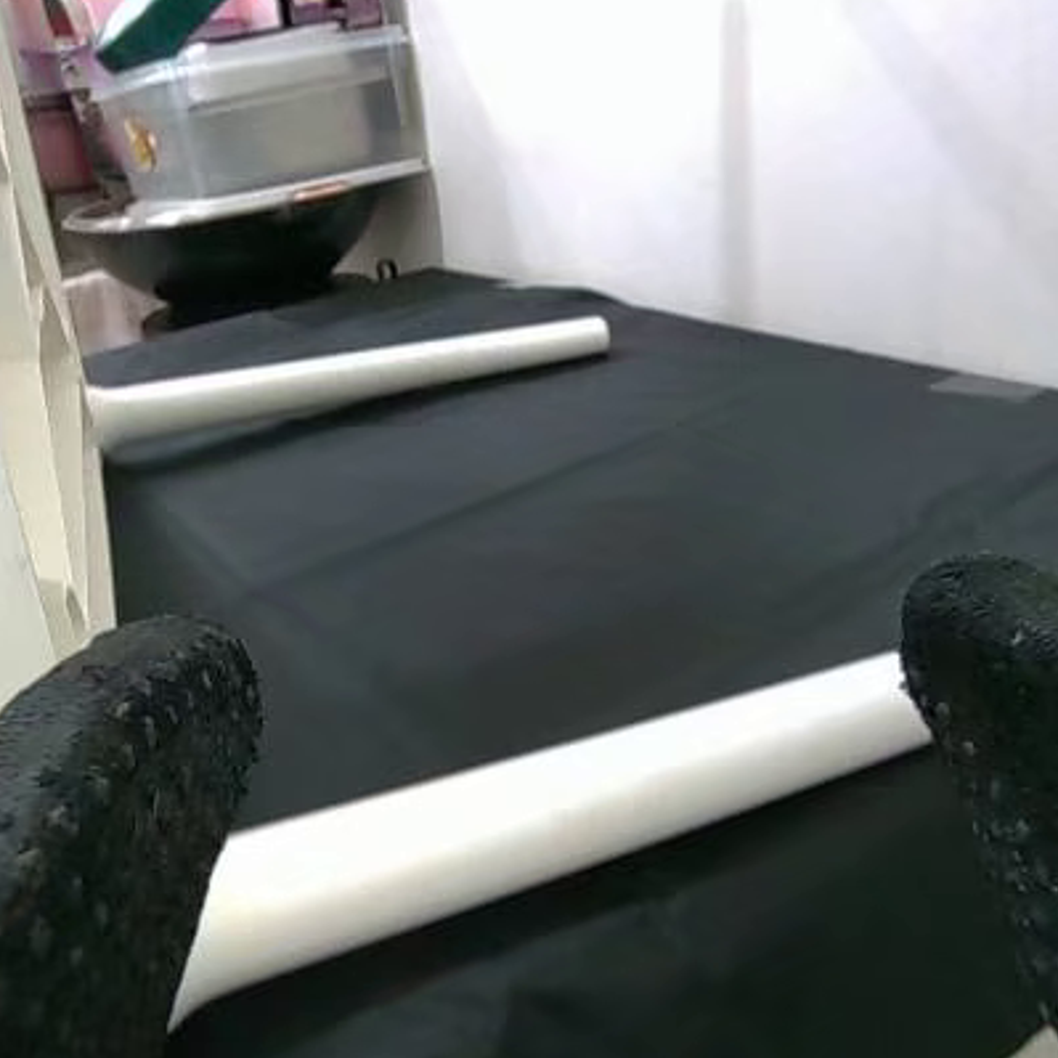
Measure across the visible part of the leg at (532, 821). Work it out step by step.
True size ≈ 3.2 cm
Endpoints: (511, 762), (554, 879)
Size in pixels = √((554 - 511)² + (879 - 762)²) = 125 px
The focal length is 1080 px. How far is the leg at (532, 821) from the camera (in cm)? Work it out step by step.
Distance from the camera = focal length · true size / size in pixels = 1080 · 3.2 / 125 = 27.6 cm
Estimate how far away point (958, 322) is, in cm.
67.8
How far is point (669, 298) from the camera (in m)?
0.898
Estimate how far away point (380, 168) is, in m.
1.117
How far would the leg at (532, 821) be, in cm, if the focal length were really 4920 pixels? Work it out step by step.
Distance from the camera = focal length · true size / size in pixels = 4920 · 3.2 / 125 = 126.0 cm
